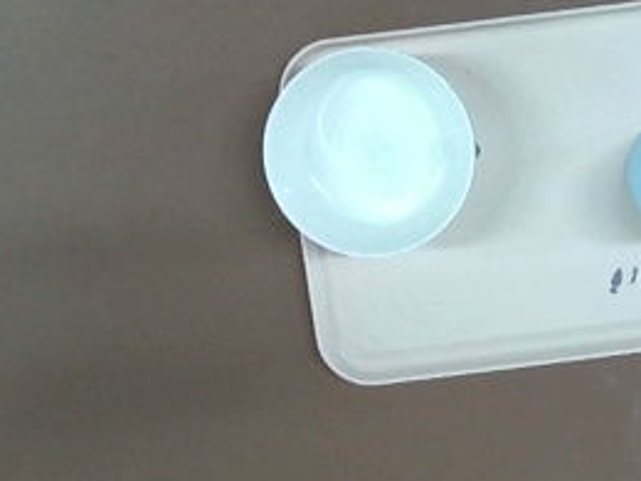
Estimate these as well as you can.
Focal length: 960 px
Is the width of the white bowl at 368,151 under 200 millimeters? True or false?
True.
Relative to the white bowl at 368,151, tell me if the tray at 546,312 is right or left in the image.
right
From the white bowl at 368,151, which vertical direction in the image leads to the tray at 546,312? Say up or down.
down
